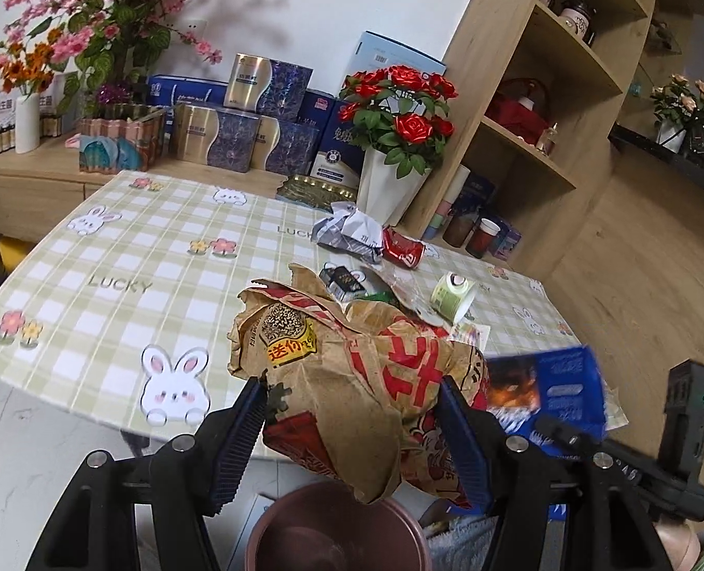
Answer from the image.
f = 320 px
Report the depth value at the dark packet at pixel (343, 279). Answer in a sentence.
It's roughly 49.5 centimetres from the lens.

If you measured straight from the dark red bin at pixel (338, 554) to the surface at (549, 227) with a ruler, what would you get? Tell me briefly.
Roughly 106.2 centimetres in a straight line.

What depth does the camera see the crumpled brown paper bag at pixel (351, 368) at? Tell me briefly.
Around 10.4 centimetres.

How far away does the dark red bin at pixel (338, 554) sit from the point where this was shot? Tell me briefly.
About 47.7 centimetres from the camera.

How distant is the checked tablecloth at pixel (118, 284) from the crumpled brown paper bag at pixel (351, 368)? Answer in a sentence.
I get 37.9 centimetres.

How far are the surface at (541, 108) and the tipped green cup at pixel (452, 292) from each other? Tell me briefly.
Around 91.2 centimetres, point to point.

